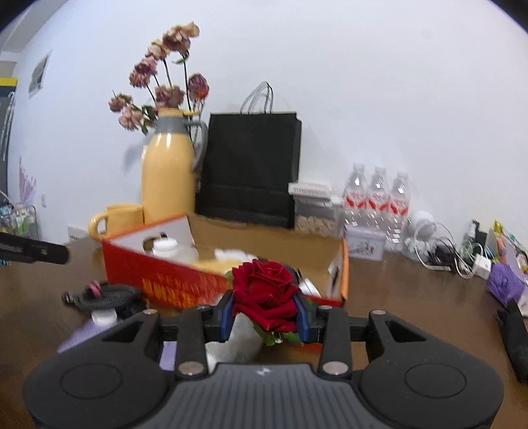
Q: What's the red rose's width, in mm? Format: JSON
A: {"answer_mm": 32}
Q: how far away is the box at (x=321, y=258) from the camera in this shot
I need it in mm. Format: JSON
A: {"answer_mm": 439}
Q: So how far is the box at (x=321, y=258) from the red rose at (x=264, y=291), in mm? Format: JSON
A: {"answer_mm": 326}
